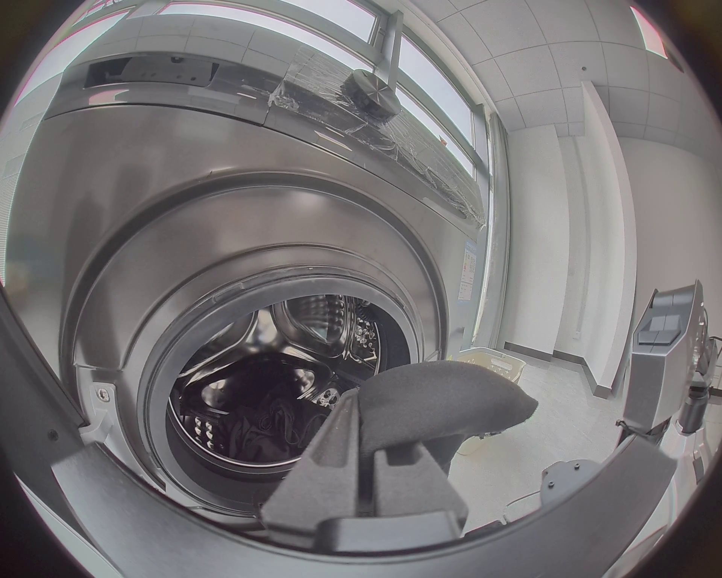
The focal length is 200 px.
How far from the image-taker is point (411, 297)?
23.7 cm

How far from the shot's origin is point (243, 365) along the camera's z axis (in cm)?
38.2

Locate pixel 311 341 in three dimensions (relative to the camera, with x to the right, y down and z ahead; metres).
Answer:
(-0.125, 0.135, 0.486)

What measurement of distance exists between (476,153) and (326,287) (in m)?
2.349

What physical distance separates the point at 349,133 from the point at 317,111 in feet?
0.108

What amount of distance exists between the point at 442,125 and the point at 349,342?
182.2 centimetres

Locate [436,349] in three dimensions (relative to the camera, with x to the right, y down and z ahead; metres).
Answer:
(0.124, 0.099, 0.298)

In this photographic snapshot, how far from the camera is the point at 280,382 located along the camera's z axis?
44.5 centimetres

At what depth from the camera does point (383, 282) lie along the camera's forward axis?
204mm

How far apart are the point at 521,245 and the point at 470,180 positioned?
212.8cm

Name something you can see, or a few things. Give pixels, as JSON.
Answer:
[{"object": "white wall", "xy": [545, 249]}, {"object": "white panelled ceiling", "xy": [557, 68]}]

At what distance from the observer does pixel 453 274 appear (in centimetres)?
28.3

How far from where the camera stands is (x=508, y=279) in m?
1.825

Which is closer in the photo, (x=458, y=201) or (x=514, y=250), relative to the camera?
(x=458, y=201)

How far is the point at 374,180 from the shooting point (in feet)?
0.538

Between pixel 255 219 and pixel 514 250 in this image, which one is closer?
pixel 255 219

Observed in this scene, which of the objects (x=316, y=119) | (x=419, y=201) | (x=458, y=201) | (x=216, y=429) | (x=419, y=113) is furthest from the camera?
(x=419, y=113)

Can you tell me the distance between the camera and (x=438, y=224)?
237 millimetres
